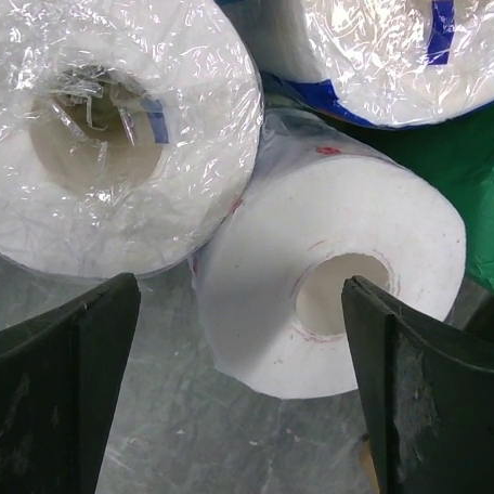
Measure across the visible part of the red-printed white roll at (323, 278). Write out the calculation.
Actual size ≈ 10.5 cm
Opposite edges: (265, 392), (386, 158)
Apparent size = √((386 − 265)² + (392 − 158)²) = 263 px
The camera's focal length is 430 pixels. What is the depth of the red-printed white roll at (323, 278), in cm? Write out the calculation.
Depth = focal length × actual size ÷ apparent size = 430 × 10.5 ÷ 263 = 17.2 cm
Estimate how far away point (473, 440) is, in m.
0.067
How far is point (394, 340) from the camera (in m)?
0.100
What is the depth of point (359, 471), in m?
0.417
